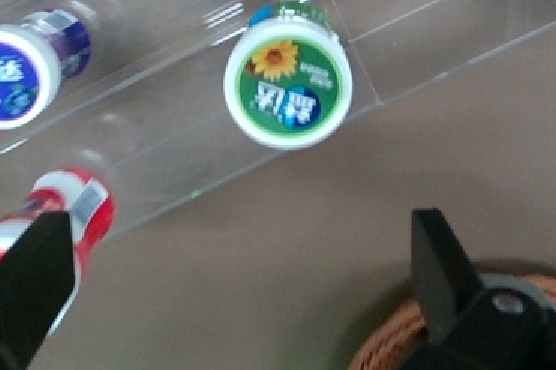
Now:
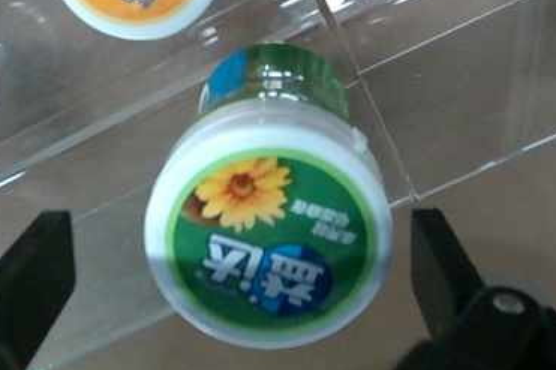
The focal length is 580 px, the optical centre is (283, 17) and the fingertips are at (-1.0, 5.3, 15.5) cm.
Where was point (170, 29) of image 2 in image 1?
out of view
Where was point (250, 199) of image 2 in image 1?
[278, 62]
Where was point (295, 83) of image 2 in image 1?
[301, 13]
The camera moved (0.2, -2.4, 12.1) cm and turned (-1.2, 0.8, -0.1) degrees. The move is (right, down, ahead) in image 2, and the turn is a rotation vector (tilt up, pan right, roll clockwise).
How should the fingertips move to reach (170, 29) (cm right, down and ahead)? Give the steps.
Same point in image 1: out of view, so can't triangulate
Depth by eye: about 18.0 cm
Right of the camera = (x - centre x) * depth / focal length = (170 - 283) * 18.0 / 580 = -3.5 cm
Down from the camera = (y - centre y) * depth / focal length = (29 - 17) * 18.0 / 580 = 0.4 cm
Offset = (right, down, depth) - fingertips = (-3.5, 0.4, 18.0) - (-1.0, 5.3, 15.5) = (-2.5, -4.9, 2.5) cm
If I closed now, would that point be between the fingertips? no
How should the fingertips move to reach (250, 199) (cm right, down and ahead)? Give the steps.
Same point in image 1: (278, 62)
Lens distortion: small
Corrected for the turn = (278, 62) rotated by (1.2, -0.8, 0.1) degrees = (270, 50)
Shift in y = 50 - 199 = -149 px
Pixels from centre = 50 - 17 = 33 px
Depth = (focal length * move down - pixels from centre * move ahead) / shift = (580 * (-2.4) - 33 * 12.1) / (-149) = (-1392 - 399.3) / (-149) = -1791.3 / (-149) = 12.0 cm
Right of the camera = (x - centre x) * depth / focal length = (250 - 283) * 12.0 / 580 = -0.7 cm
Down from the camera = (y - centre y) * depth / focal length = (199 - 17) * 12.0 / 580 = 3.8 cm
Offset = (right, down, depth) - fingertips = (-0.7, 3.8, 12.0) - (-1.0, 5.3, 15.5) = (0.3, -1.5, -3.5) cm
If I closed now, would that point be between the fingertips? no
